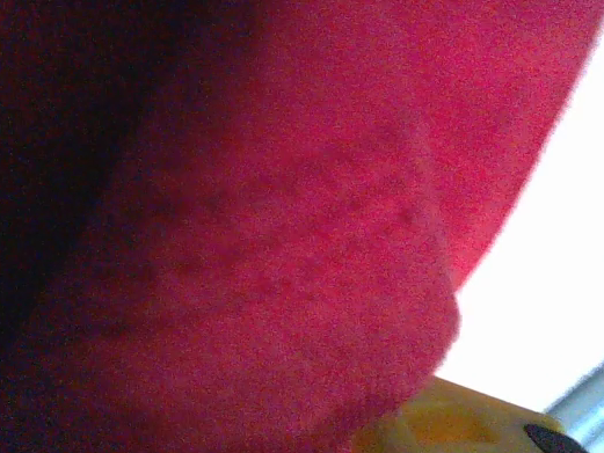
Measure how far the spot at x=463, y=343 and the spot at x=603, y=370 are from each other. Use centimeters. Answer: 10.4
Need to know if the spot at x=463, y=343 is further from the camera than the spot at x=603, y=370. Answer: Nope
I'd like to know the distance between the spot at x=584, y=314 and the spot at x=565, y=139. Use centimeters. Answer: 7.5
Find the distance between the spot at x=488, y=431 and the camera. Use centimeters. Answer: 6.4
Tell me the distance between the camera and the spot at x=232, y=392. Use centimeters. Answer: 6.8
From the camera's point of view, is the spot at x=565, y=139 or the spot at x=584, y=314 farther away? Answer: spot at x=584, y=314
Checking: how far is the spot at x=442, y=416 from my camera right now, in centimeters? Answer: 7.2
